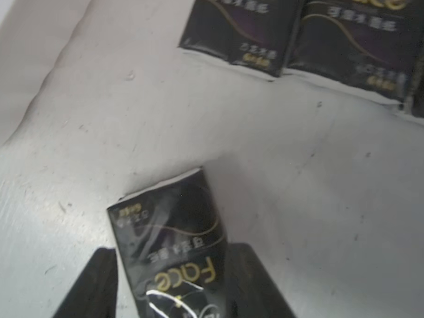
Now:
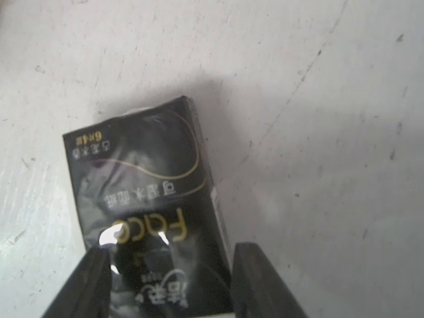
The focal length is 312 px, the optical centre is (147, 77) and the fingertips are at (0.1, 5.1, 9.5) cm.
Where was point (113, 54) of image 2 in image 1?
[151, 128]
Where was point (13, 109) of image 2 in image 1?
[54, 159]
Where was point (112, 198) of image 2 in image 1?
[154, 255]
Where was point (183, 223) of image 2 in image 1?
[212, 268]
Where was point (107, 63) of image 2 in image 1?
[145, 134]
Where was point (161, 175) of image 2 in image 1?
[191, 233]
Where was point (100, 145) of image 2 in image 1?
[140, 214]
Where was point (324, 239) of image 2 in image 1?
[304, 294]
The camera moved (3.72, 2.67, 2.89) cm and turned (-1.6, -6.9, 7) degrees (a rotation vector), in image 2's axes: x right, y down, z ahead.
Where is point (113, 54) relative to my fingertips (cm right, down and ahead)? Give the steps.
In image 1: (151, 128)
Lens distortion: small
With the camera's turn undone = (151, 128) rotated by (1.6, 6.9, -7) degrees = (194, 116)
Parallax in x = 194 - 113 = 81 px
Pixels from centre = 194 - 147 = 47 px
Depth = (focal length · move right - pixels from centre · move ahead) / parallax = (312 · 3.72 - 47 · 2.89) / 81 = (1160.64 - 135.83) / 81 = 1024.81 / 81 = 12.7 cm
Right of the camera = (x - centre x) · depth / focal length = (113 - 147) · 12.7 / 312 = -1.4 cm
Down from the camera = (y - centre y) · depth / focal length = (54 - 77) · 12.7 / 312 = -0.9 cm
Offset = (right, down, depth) - fingertips = (-1.4, -0.9, 12.7) - (0.1, 5.1, 9.5) = (-1.5, -6.0, 3.2) cm
Between the fingers? no
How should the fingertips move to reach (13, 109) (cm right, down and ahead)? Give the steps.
In image 1: (54, 159)
Lens distortion: small
With the camera's turn undone = (54, 159) rotated by (1.6, 6.9, -7) degrees = (104, 156)
Parallax in x = 104 - 13 = 91 px
Pixels from centre = 104 - 147 = -43 px
Depth = (focal length · move right - pixels from centre · move ahead) / parallax = (312 · 3.72 - (-43) · 2.89) / 91 = (1160.64 - (-124.27)) / 91 = 1284.91 / 91 = 14.1 cm
Right of the camera = (x - centre x) · depth / focal length = (13 - 147) · 14.1 / 312 = -6.1 cm
Down from the camera = (y - centre y) · depth / focal length = (109 - 77) · 14.1 / 312 = 1.4 cm
Offset = (right, down, depth) - fingertips = (-6.1, 1.4, 14.1) - (0.1, 5.1, 9.5) = (-6.2, -3.7, 4.6) cm
Between the fingers? no
